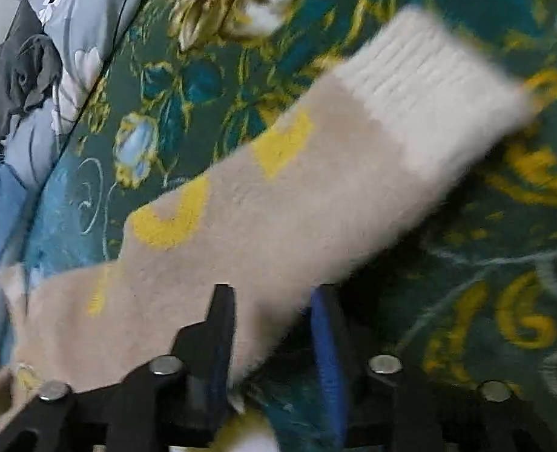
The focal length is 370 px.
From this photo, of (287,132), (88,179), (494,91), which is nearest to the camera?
(494,91)

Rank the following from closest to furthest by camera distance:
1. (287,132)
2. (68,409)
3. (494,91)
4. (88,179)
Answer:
1. (68,409)
2. (494,91)
3. (287,132)
4. (88,179)

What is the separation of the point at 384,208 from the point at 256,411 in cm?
12.8

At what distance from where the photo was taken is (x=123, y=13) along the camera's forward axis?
326mm

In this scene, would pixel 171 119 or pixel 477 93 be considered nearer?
pixel 477 93

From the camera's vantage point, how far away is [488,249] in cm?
12.1

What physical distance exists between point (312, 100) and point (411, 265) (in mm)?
80

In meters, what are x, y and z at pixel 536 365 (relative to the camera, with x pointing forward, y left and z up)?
(0.104, -0.092, -0.052)

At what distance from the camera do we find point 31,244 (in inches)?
19.13

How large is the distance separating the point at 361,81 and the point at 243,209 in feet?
0.24

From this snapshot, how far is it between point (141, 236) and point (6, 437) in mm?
147

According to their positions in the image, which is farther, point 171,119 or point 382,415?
point 171,119

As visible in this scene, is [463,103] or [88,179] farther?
[88,179]

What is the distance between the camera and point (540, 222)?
0.11 m

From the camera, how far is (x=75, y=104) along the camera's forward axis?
0.38m

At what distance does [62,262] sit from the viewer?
0.39 metres

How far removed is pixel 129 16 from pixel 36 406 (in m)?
0.39

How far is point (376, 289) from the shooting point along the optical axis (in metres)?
0.15

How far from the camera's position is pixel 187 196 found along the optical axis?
18.0cm

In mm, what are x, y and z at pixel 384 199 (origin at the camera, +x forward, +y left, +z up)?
(127, -37, 9)

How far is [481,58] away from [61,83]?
43.7 centimetres

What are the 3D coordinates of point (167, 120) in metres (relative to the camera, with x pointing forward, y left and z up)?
(0.262, 0.083, 0.078)

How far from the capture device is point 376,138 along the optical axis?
133 mm
